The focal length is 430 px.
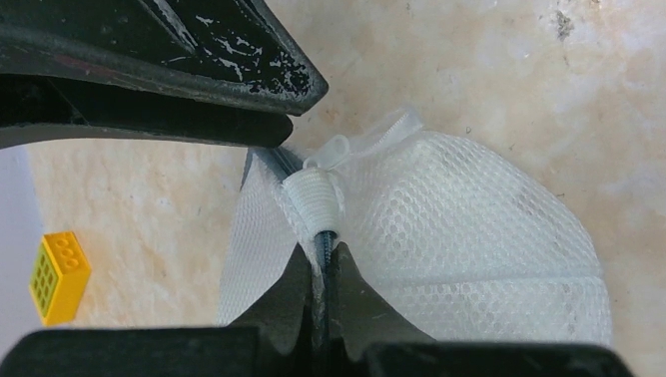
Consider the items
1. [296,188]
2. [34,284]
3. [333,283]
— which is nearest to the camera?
[333,283]

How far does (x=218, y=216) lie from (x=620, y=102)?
0.271 m

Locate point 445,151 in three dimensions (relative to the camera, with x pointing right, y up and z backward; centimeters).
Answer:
(5.4, 1.8, -20.8)

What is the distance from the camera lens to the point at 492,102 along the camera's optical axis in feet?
0.686

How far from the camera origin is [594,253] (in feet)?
0.604

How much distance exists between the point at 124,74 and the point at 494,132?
16.8 centimetres

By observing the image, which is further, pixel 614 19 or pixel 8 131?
pixel 614 19

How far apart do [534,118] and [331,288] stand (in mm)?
144

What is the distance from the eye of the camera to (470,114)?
0.707ft

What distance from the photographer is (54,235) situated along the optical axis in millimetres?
497

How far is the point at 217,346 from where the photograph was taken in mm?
33

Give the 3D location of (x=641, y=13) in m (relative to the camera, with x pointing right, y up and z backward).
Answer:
(0.122, 0.069, -0.173)

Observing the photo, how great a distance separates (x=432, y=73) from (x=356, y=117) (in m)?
0.052

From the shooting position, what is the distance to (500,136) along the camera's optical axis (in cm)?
20.7

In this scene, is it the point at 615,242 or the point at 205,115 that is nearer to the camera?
the point at 205,115

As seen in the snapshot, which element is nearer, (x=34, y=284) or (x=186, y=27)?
(x=186, y=27)

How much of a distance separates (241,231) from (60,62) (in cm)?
11.9

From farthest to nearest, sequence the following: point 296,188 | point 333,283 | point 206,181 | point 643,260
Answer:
point 206,181, point 643,260, point 296,188, point 333,283

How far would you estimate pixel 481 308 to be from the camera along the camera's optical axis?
0.629 feet

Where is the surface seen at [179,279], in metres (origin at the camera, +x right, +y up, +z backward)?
(-0.137, -0.081, -0.378)

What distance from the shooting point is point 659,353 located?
17.3cm

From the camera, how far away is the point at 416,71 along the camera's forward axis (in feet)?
0.761

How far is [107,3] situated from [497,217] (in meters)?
0.168
